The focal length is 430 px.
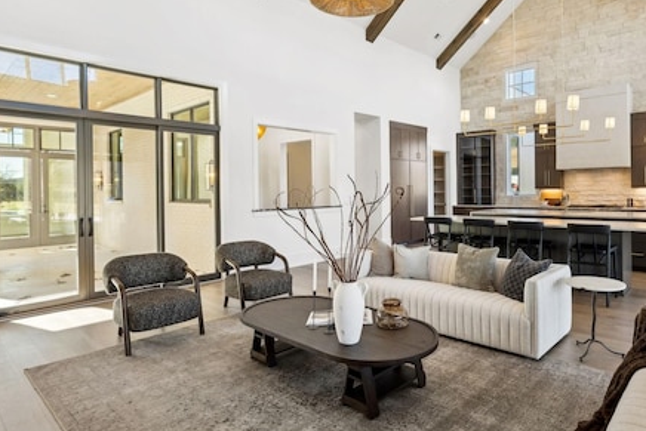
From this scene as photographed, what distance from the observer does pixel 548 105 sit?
9.38m

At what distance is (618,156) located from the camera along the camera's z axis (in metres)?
8.04

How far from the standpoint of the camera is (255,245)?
536 centimetres

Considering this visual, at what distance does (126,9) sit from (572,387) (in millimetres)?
6333

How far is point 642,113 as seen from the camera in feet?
25.7

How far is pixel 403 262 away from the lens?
458cm

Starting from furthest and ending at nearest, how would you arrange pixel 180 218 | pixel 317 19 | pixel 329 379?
1. pixel 317 19
2. pixel 180 218
3. pixel 329 379

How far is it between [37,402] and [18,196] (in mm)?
2905

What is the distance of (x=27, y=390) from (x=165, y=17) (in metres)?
4.73

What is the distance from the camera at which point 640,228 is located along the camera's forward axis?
4761mm

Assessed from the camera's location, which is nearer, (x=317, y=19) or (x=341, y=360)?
(x=341, y=360)

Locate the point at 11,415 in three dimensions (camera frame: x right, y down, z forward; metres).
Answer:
(-1.92, 1.24, 3.00)

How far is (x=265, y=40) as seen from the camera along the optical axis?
279 inches

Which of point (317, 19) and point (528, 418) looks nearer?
point (528, 418)

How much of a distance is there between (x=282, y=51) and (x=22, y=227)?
4.47 m

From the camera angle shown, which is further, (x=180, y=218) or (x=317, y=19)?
(x=317, y=19)

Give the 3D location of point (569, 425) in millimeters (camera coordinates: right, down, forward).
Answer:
(1433, 1215, 2371)

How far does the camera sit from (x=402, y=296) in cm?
409

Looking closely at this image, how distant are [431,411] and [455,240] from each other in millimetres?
4805

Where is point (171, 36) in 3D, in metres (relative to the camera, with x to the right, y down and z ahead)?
(-2.05, -2.48, 6.05)

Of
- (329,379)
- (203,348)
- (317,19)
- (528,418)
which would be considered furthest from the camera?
(317,19)

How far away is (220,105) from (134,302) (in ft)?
11.7

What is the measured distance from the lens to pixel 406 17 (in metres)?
8.70
